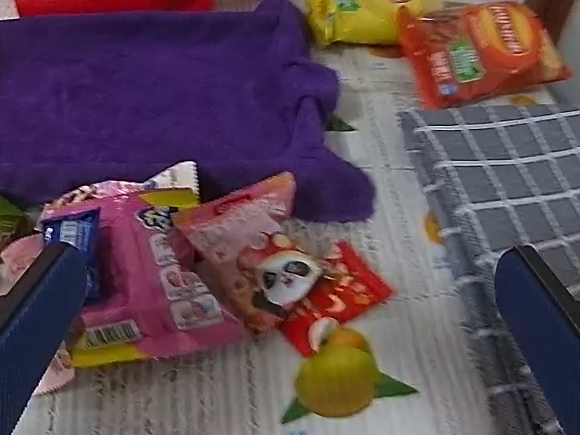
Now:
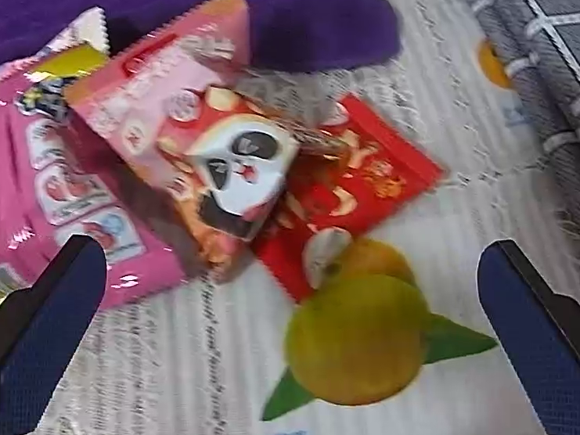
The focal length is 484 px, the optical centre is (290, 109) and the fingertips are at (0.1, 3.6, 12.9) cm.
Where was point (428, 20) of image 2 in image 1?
[394, 193]
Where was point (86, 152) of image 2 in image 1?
[181, 255]
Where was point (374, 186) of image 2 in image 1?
[353, 297]
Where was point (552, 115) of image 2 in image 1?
[464, 264]
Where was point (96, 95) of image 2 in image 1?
[195, 222]
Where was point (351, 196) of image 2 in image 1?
[341, 301]
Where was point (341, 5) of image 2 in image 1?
[340, 183]
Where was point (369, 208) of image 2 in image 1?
[350, 309]
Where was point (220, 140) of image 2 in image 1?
[278, 263]
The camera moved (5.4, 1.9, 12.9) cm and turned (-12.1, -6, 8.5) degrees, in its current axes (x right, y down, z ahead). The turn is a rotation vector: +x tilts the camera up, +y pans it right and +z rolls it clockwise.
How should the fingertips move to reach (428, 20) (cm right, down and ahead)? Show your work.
Match in image 1: (394, 193)
Lens distortion: too large to triangulate
Depth: about 24.7 cm
Right of the camera: about 7.3 cm
Down from the camera: about -4.7 cm
Offset = (right, down, depth) - fingertips = (7.3, -4.7, 24.7) - (0.1, 3.6, 12.9) = (7.2, -8.3, 11.8) cm
Is that point where the fingertips would close? no
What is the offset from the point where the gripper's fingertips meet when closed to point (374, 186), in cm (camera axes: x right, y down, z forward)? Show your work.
Match in image 1: (353, 297)
Lens distortion: too large to triangulate
Depth: about 17.9 cm
Right of the camera = (x - centre x) * depth / focal length = (374 - 290) * 17.9 / 484 = 3.1 cm
Down from the camera = (y - centre y) * depth / focal length = (186 - 109) * 17.9 / 484 = 2.8 cm
Offset = (right, down, depth) - fingertips = (3.1, 2.8, 17.9) - (0.1, 3.6, 12.9) = (3.0, -0.8, 5.0) cm
Is that point where the fingertips would close? no
